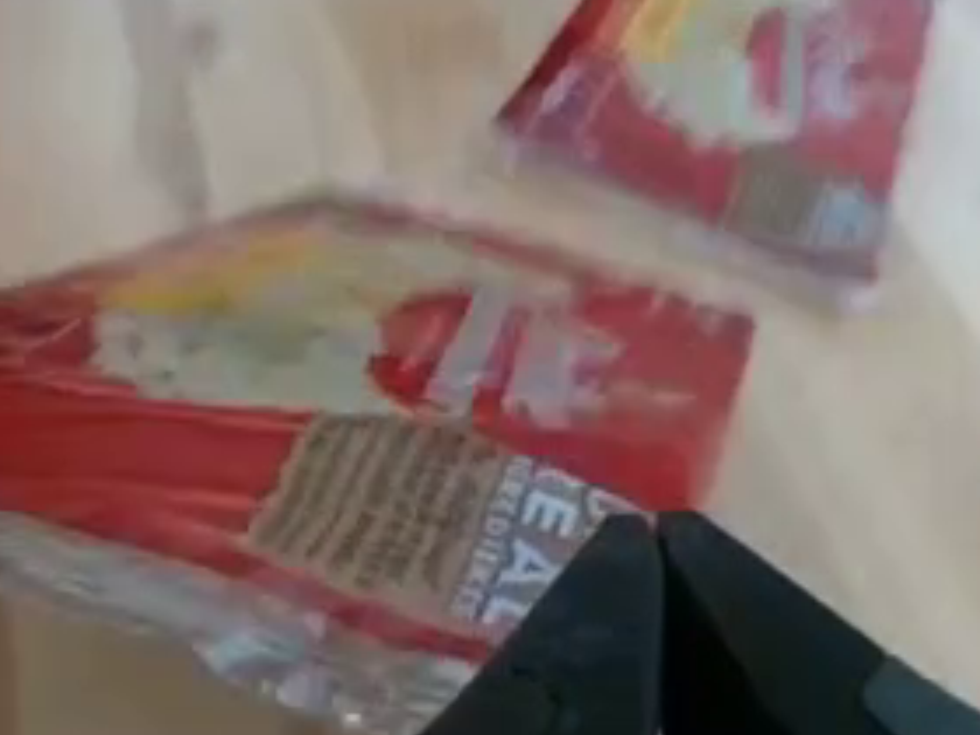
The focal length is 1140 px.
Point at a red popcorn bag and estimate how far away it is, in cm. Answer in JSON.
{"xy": [719, 92], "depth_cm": 31.3}
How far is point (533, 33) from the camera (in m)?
0.333
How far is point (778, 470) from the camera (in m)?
0.248
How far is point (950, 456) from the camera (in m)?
0.264
